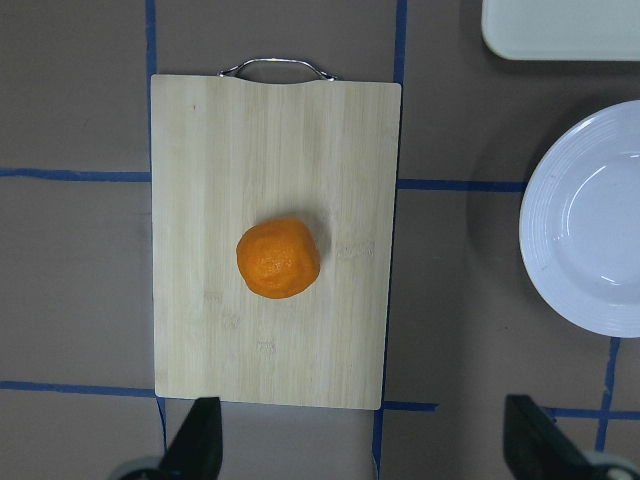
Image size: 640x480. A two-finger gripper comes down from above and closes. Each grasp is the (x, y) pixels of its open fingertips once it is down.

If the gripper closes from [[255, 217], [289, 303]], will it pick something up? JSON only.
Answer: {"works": true}

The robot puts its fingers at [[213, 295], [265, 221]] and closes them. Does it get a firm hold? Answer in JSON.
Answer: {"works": false, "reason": "slips"}

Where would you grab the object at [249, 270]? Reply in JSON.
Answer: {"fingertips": [[239, 230], [318, 286]]}

